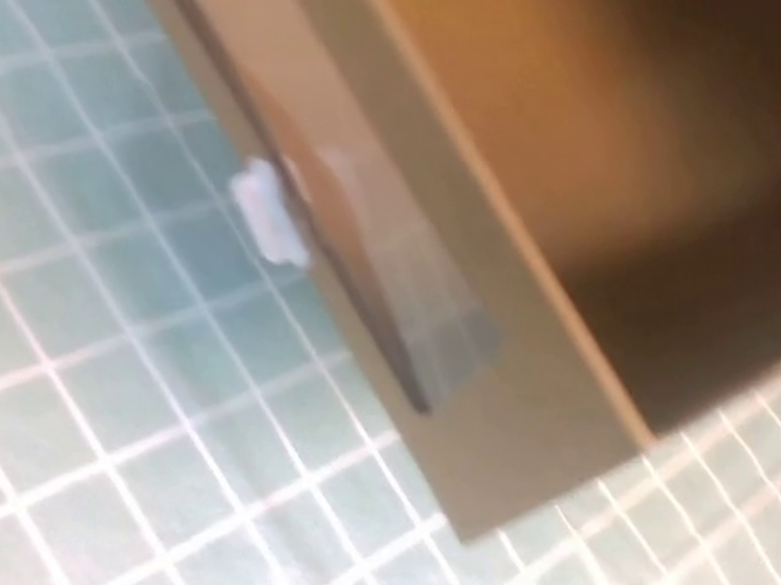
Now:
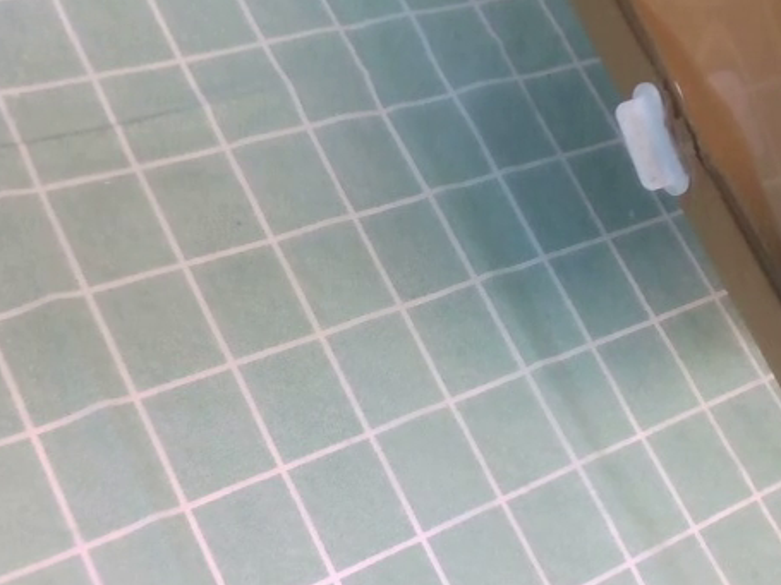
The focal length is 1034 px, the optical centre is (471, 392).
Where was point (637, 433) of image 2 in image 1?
[305, 478]
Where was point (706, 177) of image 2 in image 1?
[321, 253]
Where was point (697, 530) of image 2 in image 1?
[369, 571]
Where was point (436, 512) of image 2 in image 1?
[94, 579]
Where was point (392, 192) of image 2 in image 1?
[34, 246]
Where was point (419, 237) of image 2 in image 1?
[67, 292]
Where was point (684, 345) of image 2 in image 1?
[353, 385]
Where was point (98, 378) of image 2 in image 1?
out of view
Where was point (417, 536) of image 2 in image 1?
out of view
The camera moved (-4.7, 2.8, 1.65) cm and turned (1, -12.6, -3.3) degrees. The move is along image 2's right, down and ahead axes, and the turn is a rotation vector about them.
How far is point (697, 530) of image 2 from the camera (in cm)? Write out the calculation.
In image 1: (369, 571)
Lens distortion: small
With the camera's turn undone = (369, 571) rotated by (-1, 12.6, 3.3) degrees = (586, 590)
Parallax in x = 586 - 697 = -111 px
Pixels from centre = 586 - 471 = 115 px
Depth = (focal length · move right - pixels from centre · move ahead) / parallax = (1034 · (-4.7) - 115 · 1.65) / (-111) = (-4859.8 - 189.75) / (-111) = -5049.55 / (-111) = 45.5 cm
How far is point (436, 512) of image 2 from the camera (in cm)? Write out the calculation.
In image 1: (94, 579)
Lens distortion: small
With the camera's turn undone = (94, 579) rotated by (-1, 12.6, 3.3) degrees = (325, 573)
Parallax in x = 325 - 436 = -111 px
Pixels from centre = 325 - 471 = -146 px
Depth = (focal length · move right - pixels from centre · move ahead) / parallax = (1034 · (-4.7) - (-146) · 1.65) / (-111) = (-4859.8 - (-240.9)) / (-111) = -4618.9 / (-111) = 41.6 cm
